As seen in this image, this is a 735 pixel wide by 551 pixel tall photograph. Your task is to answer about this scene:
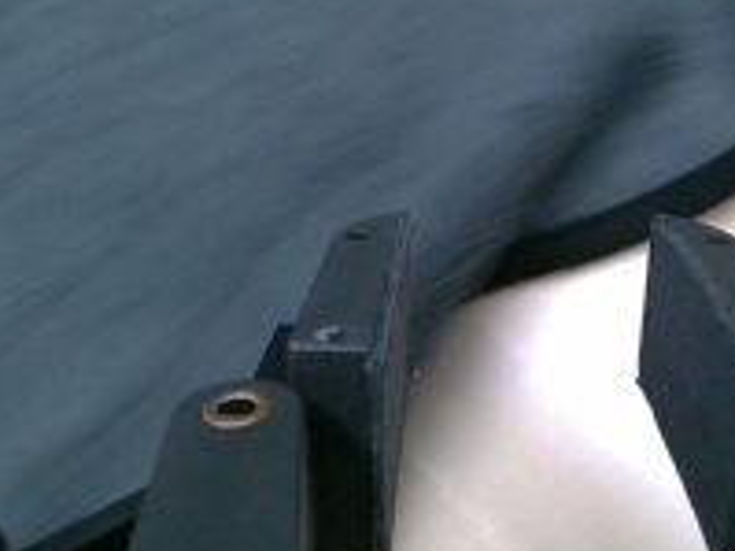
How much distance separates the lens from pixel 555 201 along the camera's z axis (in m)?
0.177

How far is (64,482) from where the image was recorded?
15.4cm

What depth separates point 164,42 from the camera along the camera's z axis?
0.730ft

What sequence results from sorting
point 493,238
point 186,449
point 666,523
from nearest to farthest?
point 186,449, point 666,523, point 493,238

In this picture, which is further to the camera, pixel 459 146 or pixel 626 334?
pixel 459 146

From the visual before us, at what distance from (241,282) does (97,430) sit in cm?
4.1

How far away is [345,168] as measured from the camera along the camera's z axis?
0.190 metres

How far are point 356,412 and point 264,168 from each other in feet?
0.419

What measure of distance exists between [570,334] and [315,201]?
0.213ft

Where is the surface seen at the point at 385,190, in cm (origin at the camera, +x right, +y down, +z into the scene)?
(0.5, -2.0, 18.4)

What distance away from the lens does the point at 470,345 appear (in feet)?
0.551

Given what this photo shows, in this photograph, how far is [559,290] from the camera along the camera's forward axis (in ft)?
0.565

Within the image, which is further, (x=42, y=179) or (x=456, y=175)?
(x=42, y=179)

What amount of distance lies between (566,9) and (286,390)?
159 mm

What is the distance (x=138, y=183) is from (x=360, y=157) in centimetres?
5.3

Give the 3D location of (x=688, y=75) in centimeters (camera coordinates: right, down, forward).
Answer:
(7.8, -4.8, 18.5)

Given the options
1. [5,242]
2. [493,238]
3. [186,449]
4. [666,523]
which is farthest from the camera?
[5,242]

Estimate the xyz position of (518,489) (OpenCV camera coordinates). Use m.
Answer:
(0.029, 0.040, 0.152)

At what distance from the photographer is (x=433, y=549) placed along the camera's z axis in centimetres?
14.9

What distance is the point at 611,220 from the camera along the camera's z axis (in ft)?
0.569

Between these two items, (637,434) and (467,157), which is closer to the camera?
(637,434)

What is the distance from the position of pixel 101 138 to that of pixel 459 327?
0.339 ft

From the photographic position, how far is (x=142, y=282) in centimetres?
18.2
